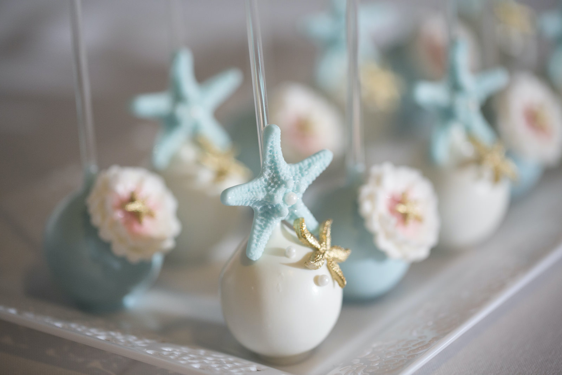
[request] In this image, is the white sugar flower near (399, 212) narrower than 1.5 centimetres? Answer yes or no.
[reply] No.
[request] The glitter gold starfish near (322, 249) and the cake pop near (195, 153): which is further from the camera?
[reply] The cake pop.
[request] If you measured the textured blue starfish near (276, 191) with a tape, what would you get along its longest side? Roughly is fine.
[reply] Around 4 centimetres.
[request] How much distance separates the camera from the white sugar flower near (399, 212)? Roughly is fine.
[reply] Around 27 centimetres.
